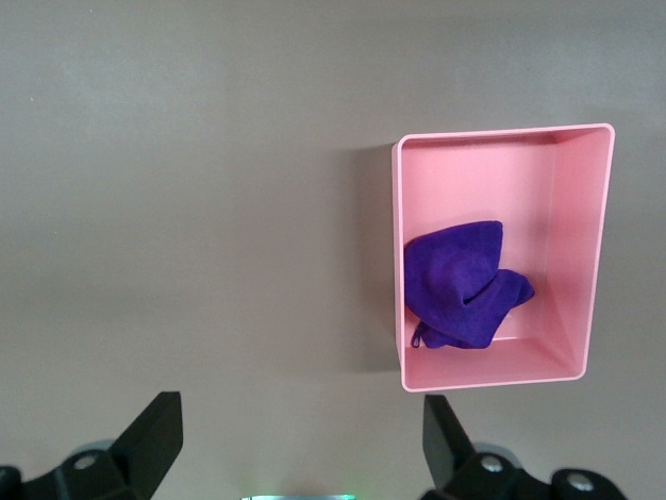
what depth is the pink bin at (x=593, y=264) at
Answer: roughly 0.509 m
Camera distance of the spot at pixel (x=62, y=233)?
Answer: roughly 0.568 m
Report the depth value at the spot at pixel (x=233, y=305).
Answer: roughly 0.602 m
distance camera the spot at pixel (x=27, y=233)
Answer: roughly 0.567 m
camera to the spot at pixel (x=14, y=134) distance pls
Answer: roughly 0.533 m
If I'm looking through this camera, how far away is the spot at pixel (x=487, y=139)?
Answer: roughly 0.548 m
